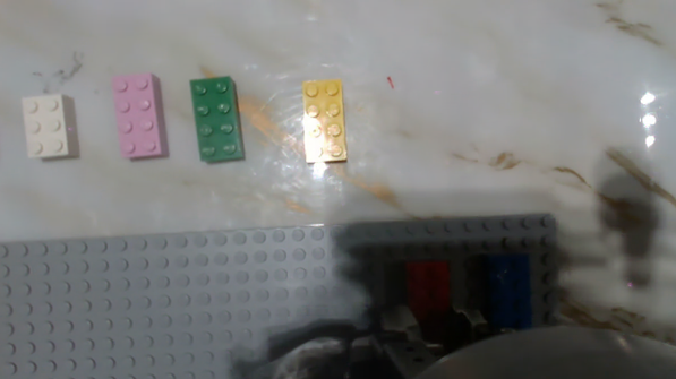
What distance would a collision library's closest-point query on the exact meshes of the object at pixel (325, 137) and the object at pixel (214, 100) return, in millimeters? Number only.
24
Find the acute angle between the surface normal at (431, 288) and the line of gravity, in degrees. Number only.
2
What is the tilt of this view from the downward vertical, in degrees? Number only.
1
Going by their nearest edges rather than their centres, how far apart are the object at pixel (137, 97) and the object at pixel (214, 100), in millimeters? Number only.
13
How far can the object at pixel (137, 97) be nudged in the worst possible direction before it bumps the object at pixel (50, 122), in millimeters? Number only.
18
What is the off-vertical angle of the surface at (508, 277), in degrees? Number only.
82
